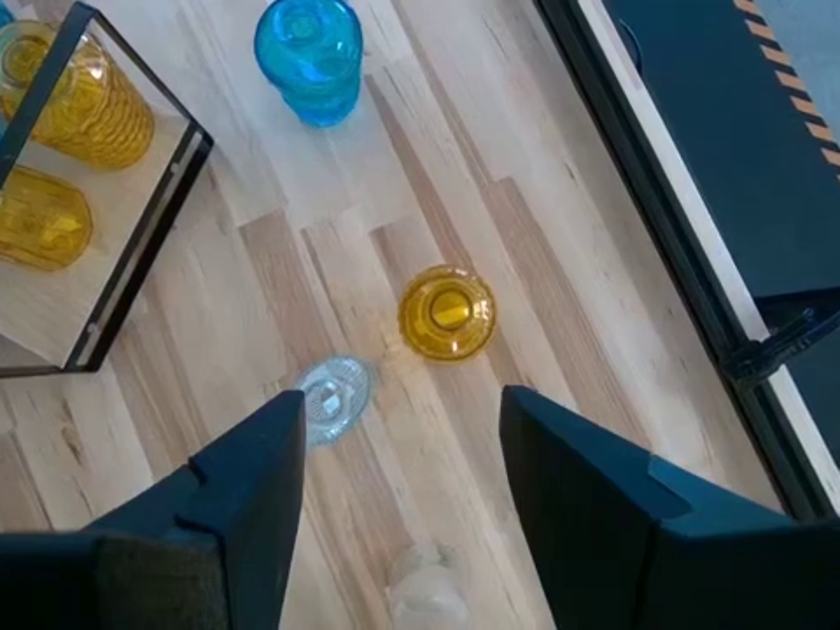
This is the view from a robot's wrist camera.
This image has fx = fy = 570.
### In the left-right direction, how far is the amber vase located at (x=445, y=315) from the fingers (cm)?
Right 4.3 cm

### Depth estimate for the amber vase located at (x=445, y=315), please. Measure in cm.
32.5 cm

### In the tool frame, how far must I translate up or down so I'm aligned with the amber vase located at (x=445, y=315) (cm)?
Down 5.9 cm

